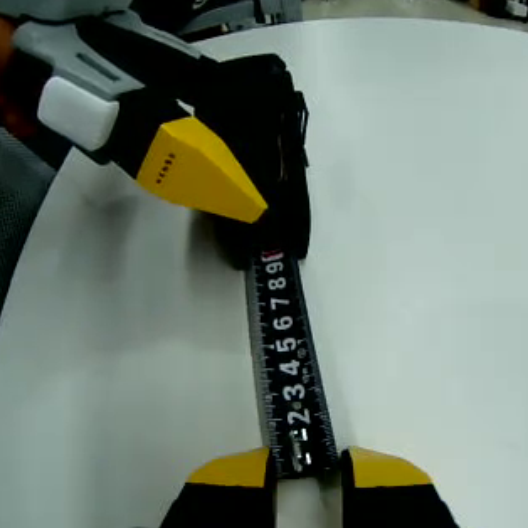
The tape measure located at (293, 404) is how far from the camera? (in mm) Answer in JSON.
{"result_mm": 125}

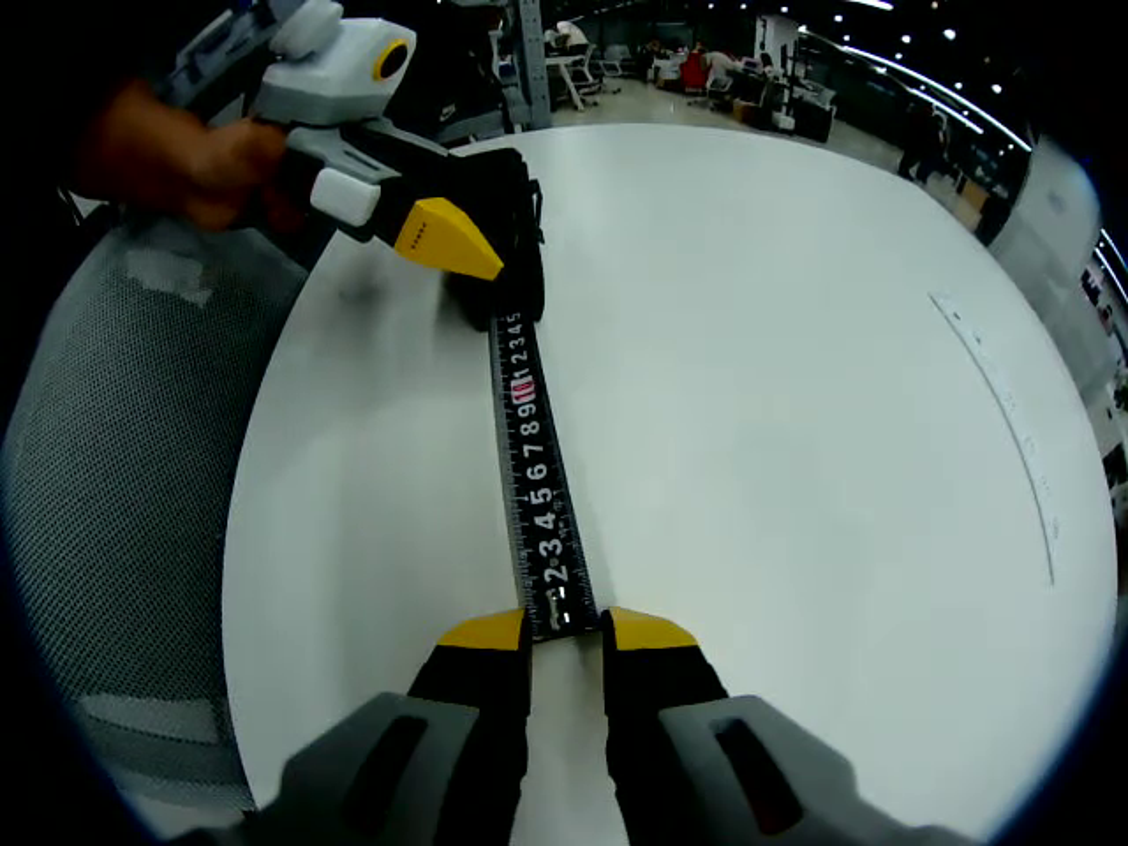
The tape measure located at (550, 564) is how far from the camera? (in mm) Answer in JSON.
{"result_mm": 124}

